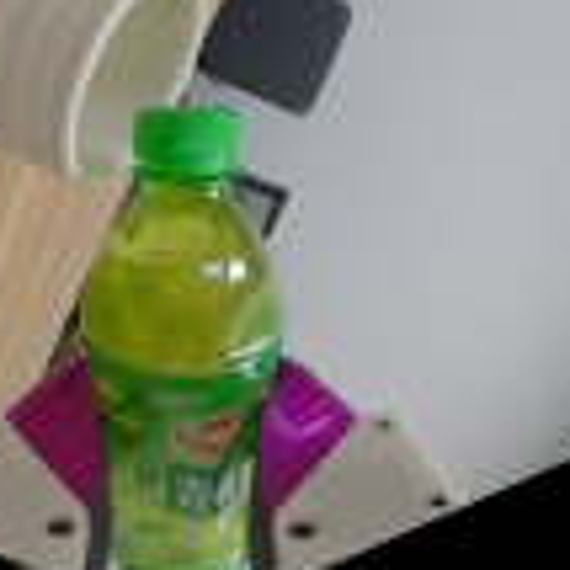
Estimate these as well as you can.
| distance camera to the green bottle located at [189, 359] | 10 cm |
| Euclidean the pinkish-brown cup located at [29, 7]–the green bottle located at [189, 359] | 9 cm |
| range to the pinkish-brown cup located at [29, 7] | 8 cm |
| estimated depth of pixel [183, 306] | 10 cm |
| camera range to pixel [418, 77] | 134 cm |
